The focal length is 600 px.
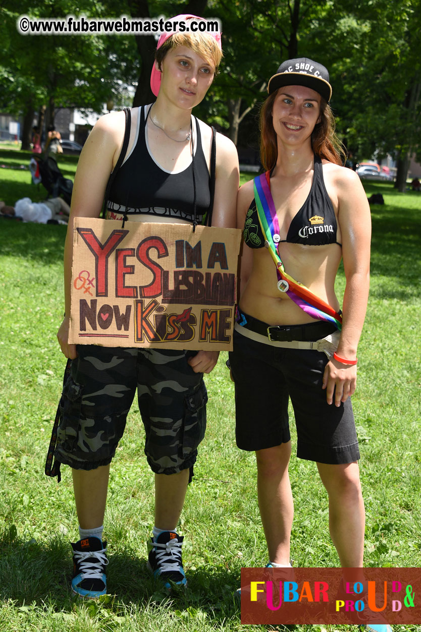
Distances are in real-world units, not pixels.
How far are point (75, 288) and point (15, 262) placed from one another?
26.3 feet

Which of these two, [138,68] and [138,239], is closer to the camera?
[138,239]

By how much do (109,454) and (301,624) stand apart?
1189mm

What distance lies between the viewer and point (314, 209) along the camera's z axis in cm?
249

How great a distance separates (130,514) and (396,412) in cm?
274

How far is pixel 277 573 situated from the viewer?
2900 millimetres

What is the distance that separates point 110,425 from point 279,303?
934mm

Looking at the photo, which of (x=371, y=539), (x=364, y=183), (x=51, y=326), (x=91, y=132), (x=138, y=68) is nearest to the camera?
(x=91, y=132)

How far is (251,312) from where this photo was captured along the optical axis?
2.74 m

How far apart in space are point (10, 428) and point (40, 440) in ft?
1.03

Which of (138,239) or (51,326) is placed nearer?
(138,239)

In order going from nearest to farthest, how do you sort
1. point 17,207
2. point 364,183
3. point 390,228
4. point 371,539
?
point 371,539, point 17,207, point 390,228, point 364,183

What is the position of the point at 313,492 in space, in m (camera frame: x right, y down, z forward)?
(0.68, 1.17, 3.98)

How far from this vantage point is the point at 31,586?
2898 millimetres

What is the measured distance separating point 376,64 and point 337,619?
24007mm

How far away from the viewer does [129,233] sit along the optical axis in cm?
253

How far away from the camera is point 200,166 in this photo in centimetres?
262

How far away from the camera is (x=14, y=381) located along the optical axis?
5.46 meters

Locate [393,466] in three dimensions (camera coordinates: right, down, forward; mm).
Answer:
(1328, 1092, 4344)

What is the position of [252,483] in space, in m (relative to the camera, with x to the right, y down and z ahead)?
(0.28, 1.14, 4.06)

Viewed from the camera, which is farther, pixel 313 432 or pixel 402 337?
pixel 402 337

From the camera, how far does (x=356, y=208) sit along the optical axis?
8.07 ft

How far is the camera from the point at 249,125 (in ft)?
171
